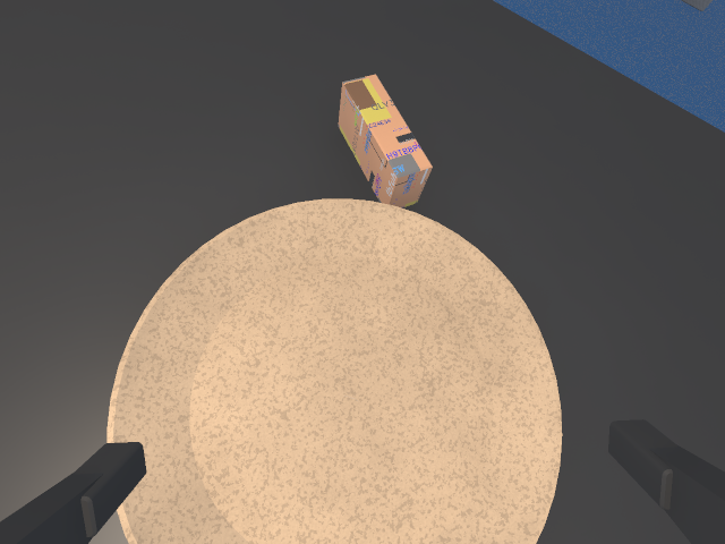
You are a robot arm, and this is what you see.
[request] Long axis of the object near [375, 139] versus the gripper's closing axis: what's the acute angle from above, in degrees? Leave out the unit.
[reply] 66
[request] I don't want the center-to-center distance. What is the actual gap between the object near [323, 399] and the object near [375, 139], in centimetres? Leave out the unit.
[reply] 0.6
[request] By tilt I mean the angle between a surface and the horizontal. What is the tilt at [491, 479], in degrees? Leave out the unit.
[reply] 32
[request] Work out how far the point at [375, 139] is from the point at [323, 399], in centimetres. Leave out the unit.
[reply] 11.9
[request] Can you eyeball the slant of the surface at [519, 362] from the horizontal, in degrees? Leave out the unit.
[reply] 34
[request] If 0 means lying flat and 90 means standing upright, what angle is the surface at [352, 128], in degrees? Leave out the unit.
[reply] 90
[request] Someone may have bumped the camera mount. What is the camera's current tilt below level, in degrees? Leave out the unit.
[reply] 65
